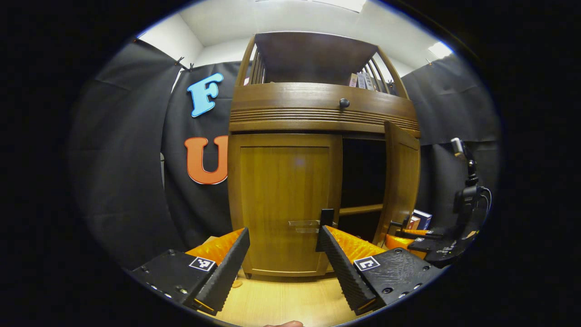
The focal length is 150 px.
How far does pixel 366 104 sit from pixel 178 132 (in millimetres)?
870

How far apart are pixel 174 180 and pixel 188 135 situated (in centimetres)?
29.4

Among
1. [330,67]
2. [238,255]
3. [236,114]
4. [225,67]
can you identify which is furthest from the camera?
[225,67]

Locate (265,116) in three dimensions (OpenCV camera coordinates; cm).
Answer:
(-5.4, -12.5, 30.6)

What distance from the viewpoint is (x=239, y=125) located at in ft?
0.992

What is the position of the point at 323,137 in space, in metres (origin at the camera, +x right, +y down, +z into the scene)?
(0.076, -0.071, 0.311)

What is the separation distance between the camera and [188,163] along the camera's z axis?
0.648 metres

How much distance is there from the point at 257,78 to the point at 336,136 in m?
0.453

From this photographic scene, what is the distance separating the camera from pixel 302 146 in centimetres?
31.1

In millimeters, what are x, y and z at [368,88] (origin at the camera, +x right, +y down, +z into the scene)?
(361, -397, 502)

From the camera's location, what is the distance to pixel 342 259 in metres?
0.077

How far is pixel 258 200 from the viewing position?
0.317 metres

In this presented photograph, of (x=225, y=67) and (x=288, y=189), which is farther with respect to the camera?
(x=225, y=67)

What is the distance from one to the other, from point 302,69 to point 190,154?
793 mm

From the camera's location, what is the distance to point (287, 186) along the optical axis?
318 millimetres

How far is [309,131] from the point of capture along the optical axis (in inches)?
12.29

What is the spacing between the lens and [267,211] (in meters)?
0.320

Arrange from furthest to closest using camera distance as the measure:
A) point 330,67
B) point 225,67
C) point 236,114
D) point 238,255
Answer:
point 225,67
point 330,67
point 236,114
point 238,255

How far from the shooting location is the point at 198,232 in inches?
27.00

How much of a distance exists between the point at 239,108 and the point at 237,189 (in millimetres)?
217

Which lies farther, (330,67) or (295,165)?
(330,67)

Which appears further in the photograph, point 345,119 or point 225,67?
point 225,67

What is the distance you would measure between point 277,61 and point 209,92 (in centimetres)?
44.3
